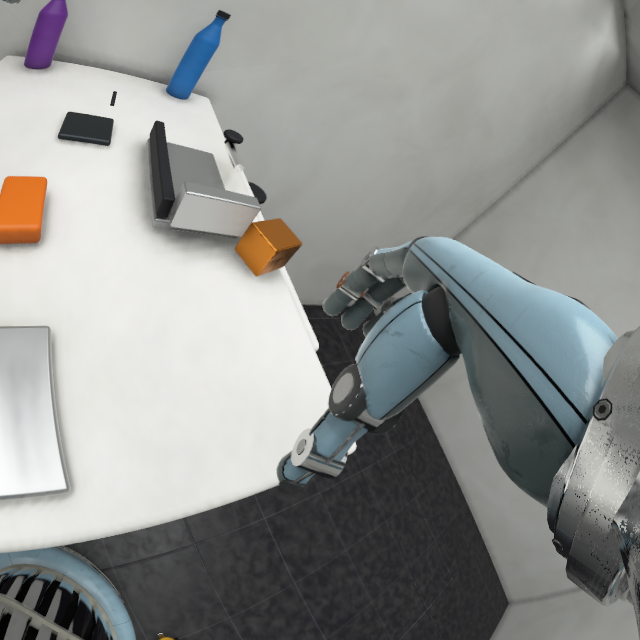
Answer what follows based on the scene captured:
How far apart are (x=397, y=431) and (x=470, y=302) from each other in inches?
75.51

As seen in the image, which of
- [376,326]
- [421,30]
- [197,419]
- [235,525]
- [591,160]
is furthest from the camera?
[591,160]

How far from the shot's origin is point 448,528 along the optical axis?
1.607 meters

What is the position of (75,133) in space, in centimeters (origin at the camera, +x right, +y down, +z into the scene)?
(-33.9, -25.8, 31.2)

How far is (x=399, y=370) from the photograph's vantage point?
0.107 meters

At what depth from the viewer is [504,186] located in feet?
5.317

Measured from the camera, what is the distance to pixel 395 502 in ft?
4.935

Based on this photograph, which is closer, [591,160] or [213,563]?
[213,563]

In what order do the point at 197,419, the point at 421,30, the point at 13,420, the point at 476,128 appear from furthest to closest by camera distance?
the point at 476,128
the point at 421,30
the point at 197,419
the point at 13,420

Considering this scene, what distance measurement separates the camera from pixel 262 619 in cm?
80.8

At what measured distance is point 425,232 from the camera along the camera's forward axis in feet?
5.798

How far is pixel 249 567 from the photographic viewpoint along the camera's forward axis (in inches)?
36.28

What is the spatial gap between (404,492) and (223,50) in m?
2.007

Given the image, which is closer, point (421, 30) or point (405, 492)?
point (421, 30)

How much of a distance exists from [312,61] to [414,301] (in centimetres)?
90.1

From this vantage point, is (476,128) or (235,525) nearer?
(235,525)

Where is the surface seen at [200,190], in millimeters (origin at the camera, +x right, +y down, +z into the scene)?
(-123, -134, 305)

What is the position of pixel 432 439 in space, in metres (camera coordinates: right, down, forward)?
(0.752, 0.798, 2.001)

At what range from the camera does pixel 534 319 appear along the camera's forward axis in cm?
6.2

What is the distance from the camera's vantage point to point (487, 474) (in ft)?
5.802

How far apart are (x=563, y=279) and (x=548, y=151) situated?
2.532 feet

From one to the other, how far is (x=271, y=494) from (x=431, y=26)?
172.2cm

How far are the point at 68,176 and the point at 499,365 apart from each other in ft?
1.471
